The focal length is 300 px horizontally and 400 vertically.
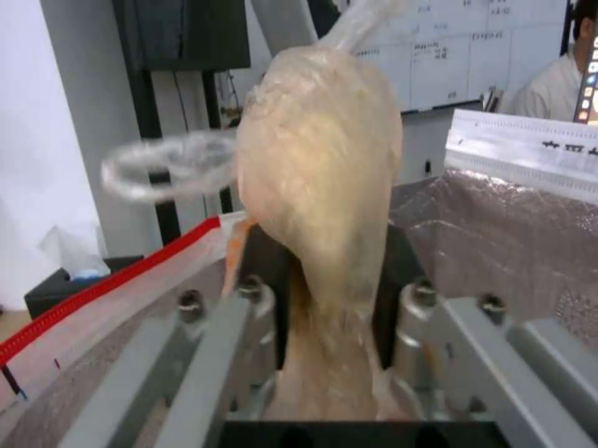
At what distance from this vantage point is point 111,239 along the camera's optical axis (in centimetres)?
76.8

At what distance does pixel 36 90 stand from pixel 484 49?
2.77 metres

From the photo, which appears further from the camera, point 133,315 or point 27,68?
point 27,68

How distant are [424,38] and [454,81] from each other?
36.6 cm

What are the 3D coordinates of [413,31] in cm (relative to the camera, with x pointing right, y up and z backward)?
(89.0, 114.7, -235.8)

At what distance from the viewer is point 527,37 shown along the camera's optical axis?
2311 millimetres

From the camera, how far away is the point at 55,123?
0.66 meters

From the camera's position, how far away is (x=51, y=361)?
0.18 m

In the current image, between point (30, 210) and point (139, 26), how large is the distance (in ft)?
1.39

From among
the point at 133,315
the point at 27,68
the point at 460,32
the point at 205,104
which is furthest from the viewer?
the point at 460,32

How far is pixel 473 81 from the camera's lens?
7.988 feet

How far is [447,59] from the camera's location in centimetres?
239.8

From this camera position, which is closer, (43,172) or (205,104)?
(43,172)

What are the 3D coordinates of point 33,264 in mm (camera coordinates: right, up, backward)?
(-679, -74, -767)

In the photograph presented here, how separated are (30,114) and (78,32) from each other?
0.17m

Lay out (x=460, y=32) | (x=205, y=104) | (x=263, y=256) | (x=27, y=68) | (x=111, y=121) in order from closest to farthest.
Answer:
(x=263, y=256)
(x=27, y=68)
(x=111, y=121)
(x=205, y=104)
(x=460, y=32)

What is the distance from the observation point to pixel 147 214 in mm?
899

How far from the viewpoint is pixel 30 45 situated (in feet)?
2.01

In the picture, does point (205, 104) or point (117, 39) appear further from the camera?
point (205, 104)

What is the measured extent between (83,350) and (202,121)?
121.4 centimetres

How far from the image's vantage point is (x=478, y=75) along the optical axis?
2.42 metres

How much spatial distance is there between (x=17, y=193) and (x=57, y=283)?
21.2 centimetres

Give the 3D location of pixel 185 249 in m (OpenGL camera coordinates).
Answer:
(-0.088, -0.014, -0.233)
